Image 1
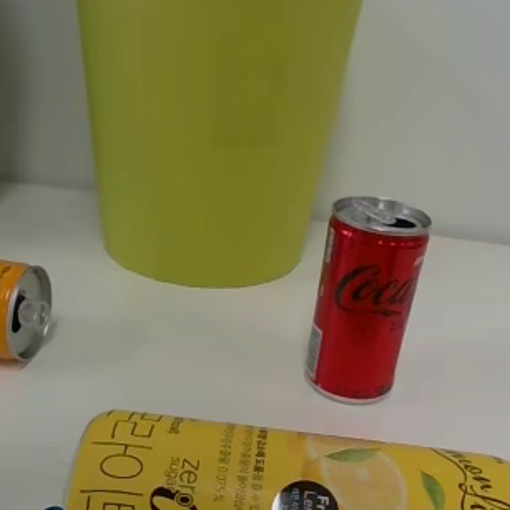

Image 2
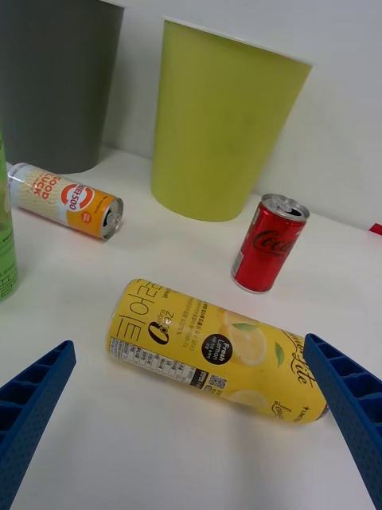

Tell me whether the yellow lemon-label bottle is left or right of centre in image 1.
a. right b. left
b
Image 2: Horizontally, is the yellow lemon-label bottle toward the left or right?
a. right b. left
a
